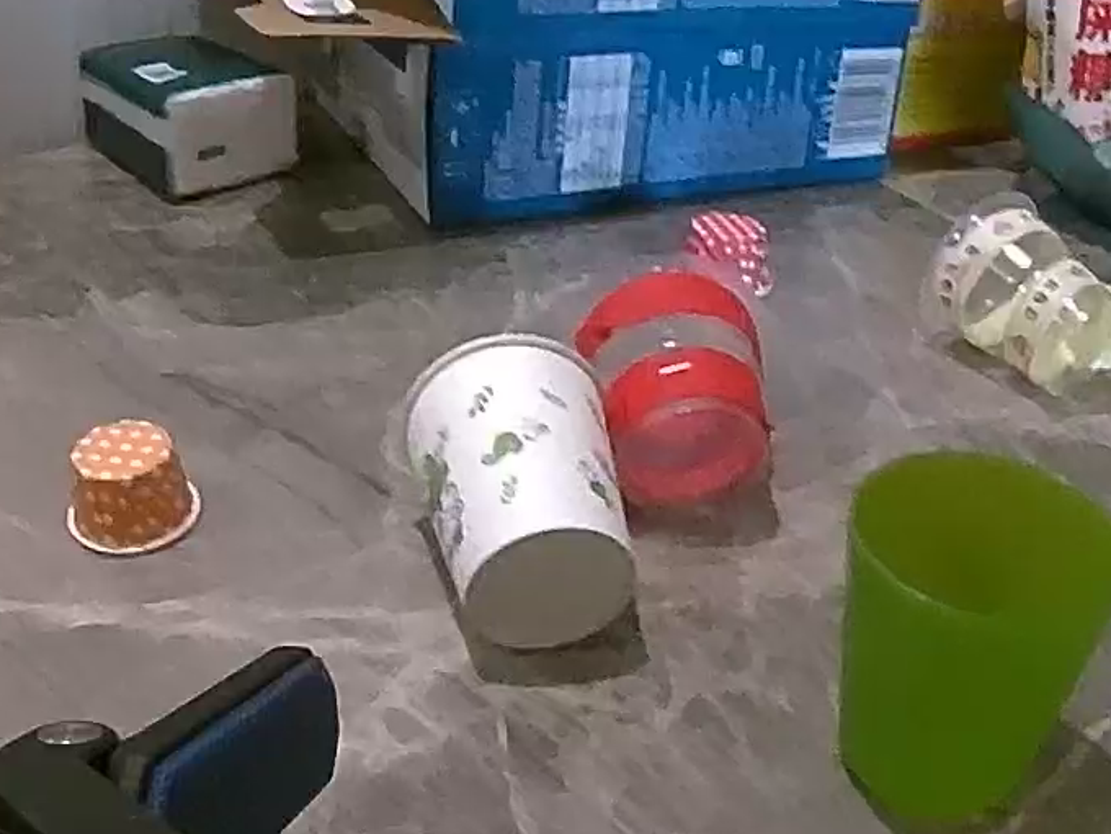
### If I put my fingers on the right side of the white paper cup at (504, 442), from the camera's view, are they between the white paper cup at (504, 442) and the green cup at (968, 633)?
yes

### If the green cup at (968, 633) were turned to face the white paper cup at (504, 442), would it be facing to the left or right in the photo?
left

